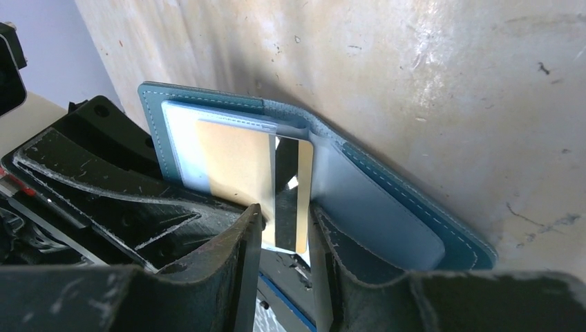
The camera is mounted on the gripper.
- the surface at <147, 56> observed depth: 0.276 m
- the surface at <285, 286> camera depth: 0.240 m
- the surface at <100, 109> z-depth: 0.175 m
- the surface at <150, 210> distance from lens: 0.167 m
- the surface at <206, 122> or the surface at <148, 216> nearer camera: The surface at <206, 122>
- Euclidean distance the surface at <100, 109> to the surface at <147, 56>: 0.125 m
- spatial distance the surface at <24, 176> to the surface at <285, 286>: 0.182 m
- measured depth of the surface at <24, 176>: 0.144 m
